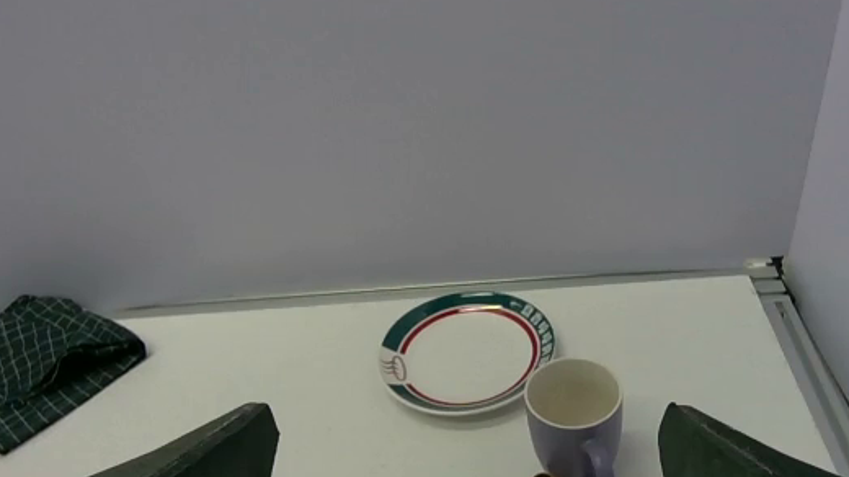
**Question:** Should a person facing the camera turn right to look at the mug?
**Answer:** no

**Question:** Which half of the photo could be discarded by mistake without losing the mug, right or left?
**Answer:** left

